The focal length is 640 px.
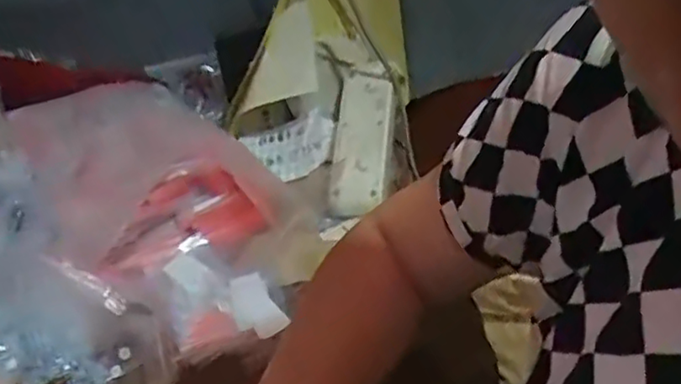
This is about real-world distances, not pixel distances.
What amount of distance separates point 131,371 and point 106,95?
0.37m

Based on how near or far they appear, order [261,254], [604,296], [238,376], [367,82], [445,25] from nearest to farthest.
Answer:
[604,296] < [238,376] < [261,254] < [367,82] < [445,25]

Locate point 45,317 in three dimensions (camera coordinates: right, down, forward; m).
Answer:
(-0.261, 0.112, 0.564)

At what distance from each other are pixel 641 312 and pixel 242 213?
0.48 metres

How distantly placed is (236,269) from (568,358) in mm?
391

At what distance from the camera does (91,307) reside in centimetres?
57.0

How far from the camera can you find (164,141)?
78.3 centimetres

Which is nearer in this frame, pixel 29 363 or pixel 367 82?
pixel 29 363

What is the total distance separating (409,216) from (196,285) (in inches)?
11.20

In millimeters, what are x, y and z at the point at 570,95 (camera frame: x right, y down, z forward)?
(109, -46, 302)

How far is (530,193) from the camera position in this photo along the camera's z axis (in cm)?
33.4

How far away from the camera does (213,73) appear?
32.51 inches

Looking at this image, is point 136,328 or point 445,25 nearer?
point 136,328

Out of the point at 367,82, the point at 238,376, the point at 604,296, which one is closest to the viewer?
the point at 604,296

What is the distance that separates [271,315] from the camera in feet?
1.94

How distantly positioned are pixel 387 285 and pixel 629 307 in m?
0.16

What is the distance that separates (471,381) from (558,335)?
179 millimetres

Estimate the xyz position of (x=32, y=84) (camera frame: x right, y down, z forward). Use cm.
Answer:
(-38.8, -13.5, 80.0)

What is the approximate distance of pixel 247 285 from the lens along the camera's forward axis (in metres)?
0.62

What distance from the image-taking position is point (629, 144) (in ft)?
0.90

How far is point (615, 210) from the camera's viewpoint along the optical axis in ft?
0.92

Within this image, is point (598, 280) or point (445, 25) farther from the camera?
point (445, 25)

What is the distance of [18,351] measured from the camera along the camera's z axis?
22.33 inches
